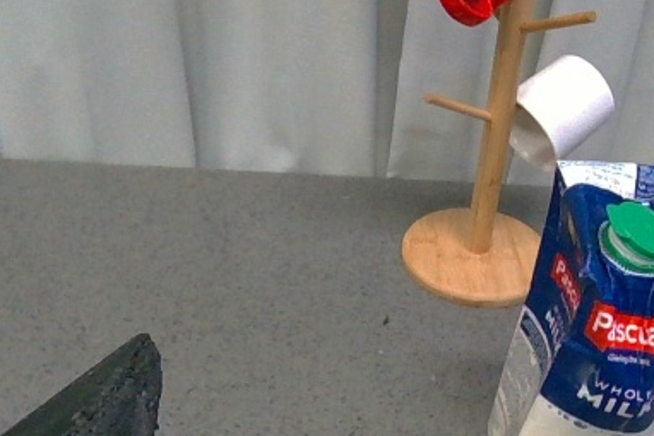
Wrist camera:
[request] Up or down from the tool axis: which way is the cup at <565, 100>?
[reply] Down.
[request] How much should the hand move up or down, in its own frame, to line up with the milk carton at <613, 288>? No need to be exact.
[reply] Down by 9 centimetres.
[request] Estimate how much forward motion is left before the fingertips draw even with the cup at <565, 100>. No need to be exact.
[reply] 41 centimetres.
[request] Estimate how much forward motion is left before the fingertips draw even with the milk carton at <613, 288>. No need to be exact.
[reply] 16 centimetres.
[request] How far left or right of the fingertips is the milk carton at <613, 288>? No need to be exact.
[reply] Right by 9 centimetres.
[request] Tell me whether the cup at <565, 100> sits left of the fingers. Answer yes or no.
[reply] No.
